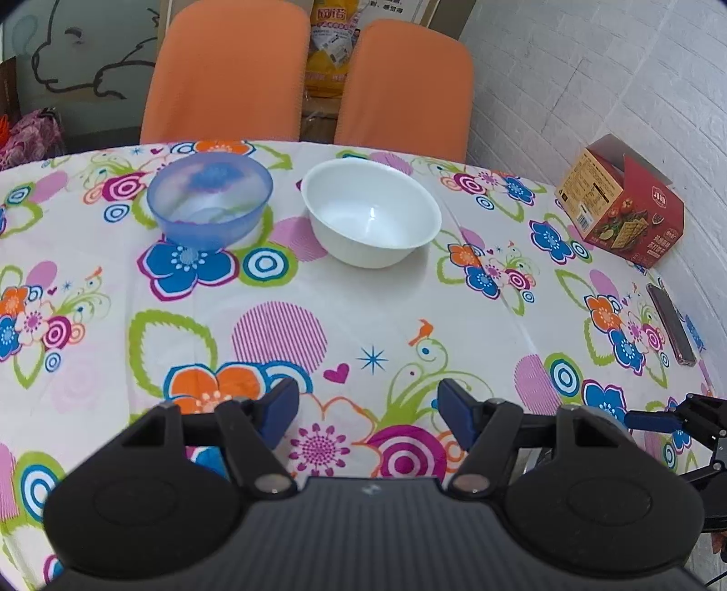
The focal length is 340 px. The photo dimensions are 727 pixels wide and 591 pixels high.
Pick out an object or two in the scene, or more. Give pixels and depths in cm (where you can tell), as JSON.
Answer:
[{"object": "dark phone", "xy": [672, 323]}, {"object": "translucent blue bowl", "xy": [209, 200], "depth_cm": 26.8}, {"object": "white bowl", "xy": [370, 213], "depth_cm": 30.9}, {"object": "red cracker box", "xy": [623, 204], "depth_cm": 38.4}]

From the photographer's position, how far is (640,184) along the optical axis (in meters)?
0.372

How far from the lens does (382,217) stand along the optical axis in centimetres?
31.0

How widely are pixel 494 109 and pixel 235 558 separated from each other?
1.155 meters

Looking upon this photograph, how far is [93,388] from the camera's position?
151 millimetres

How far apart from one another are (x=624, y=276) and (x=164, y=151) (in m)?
0.664

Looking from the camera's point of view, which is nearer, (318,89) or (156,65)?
(156,65)

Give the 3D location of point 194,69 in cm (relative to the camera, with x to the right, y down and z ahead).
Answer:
(-39.1, -50.4, 52.6)

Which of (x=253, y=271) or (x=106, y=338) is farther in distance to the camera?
(x=253, y=271)

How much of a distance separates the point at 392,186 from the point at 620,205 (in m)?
0.359

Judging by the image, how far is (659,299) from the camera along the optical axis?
425mm

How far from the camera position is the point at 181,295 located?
211mm

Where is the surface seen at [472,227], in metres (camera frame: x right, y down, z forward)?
(0.109, -0.082, 0.362)

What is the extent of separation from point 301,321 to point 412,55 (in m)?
0.787

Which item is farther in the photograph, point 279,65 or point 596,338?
point 279,65

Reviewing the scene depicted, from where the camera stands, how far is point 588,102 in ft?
1.937

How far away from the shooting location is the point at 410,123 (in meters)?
0.795

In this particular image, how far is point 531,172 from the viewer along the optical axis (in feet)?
2.660
